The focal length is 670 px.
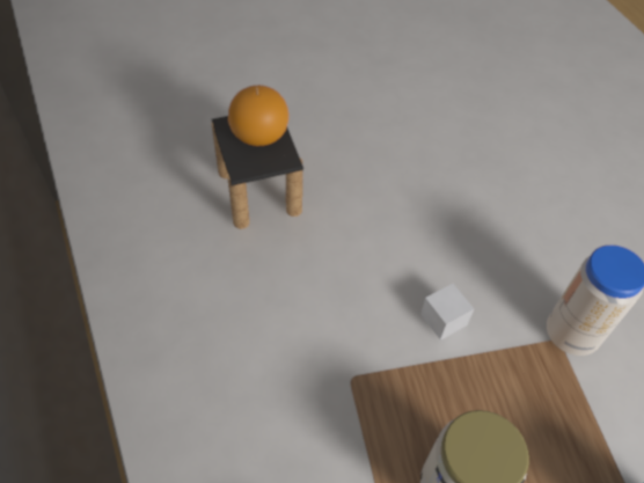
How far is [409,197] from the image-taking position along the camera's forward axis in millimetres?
957

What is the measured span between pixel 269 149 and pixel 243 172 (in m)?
0.049

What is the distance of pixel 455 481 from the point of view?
614 mm

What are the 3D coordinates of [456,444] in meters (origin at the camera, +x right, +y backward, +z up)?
(0.125, -0.627, -0.187)

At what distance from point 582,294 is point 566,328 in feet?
0.217

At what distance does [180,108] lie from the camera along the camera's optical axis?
1.047m

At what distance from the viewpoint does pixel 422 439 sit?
0.755 meters

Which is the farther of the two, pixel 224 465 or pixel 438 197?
pixel 438 197

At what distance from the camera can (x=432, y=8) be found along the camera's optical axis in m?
1.213

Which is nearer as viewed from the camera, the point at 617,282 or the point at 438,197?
the point at 617,282

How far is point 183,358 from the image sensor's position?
803 millimetres

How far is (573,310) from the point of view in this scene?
2.498 ft

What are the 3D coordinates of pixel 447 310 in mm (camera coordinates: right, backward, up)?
(150, -805, -83)

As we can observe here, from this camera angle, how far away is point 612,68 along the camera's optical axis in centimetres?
113.2

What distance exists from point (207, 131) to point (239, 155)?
185mm

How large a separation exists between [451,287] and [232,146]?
331 millimetres
